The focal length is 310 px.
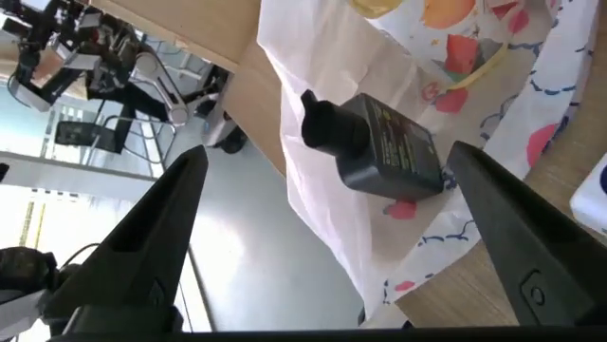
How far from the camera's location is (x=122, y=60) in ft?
4.511

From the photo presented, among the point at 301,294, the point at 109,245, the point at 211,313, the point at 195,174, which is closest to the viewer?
the point at 109,245

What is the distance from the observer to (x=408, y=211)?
0.856 feet

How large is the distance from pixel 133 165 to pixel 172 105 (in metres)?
1.635

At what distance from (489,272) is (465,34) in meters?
0.164

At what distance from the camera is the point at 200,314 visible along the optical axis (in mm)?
1797

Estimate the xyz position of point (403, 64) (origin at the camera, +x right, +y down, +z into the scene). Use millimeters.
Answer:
(100, -106, 309)

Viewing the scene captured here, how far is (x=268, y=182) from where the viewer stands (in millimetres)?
1727

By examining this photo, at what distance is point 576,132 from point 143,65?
1.745m

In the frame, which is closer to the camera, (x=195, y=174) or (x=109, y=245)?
(x=109, y=245)

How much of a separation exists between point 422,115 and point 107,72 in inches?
58.33

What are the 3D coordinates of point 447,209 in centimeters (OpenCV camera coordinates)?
(9.1, 2.5, 19.5)

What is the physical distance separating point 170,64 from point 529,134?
10.168ft

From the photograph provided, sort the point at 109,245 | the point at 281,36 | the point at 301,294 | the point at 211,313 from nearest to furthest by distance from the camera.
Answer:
1. the point at 109,245
2. the point at 281,36
3. the point at 301,294
4. the point at 211,313

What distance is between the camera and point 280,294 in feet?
4.717

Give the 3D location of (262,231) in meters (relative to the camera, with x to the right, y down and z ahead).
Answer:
(-0.218, 0.325, 1.656)

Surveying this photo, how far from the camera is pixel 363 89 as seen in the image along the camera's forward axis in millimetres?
341

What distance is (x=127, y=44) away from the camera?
1438 millimetres

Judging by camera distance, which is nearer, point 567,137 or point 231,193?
point 567,137

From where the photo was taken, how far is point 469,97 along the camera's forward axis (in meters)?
0.254

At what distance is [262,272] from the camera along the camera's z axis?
5.143ft

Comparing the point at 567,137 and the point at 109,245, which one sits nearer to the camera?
the point at 109,245

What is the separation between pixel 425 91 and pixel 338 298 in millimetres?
1117
